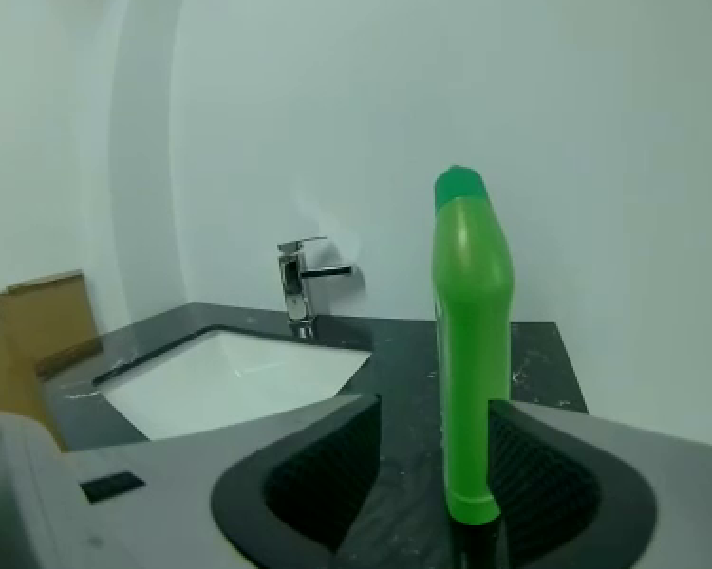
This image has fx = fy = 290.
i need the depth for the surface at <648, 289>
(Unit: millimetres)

327 mm

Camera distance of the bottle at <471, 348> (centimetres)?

12.5 cm

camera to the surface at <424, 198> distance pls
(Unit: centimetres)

48.5 cm

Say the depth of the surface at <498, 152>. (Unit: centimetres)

40.3 cm

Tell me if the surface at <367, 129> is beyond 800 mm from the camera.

No

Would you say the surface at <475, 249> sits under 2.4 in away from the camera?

No

